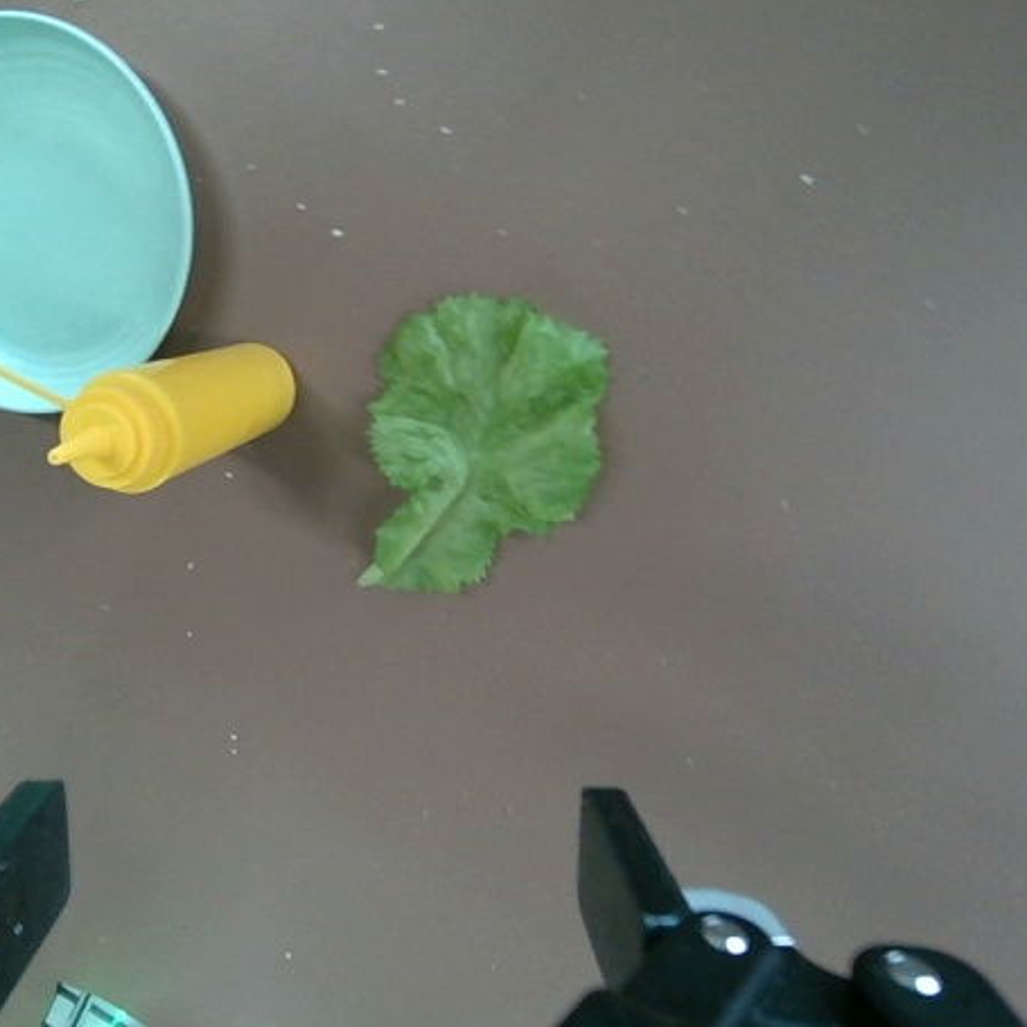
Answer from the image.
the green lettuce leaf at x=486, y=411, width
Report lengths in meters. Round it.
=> 0.11 m
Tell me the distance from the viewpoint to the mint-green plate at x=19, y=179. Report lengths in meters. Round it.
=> 0.47 m
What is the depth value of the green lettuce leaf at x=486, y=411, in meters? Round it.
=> 0.43 m
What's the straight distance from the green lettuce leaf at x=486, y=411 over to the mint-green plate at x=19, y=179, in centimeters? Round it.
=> 28 cm
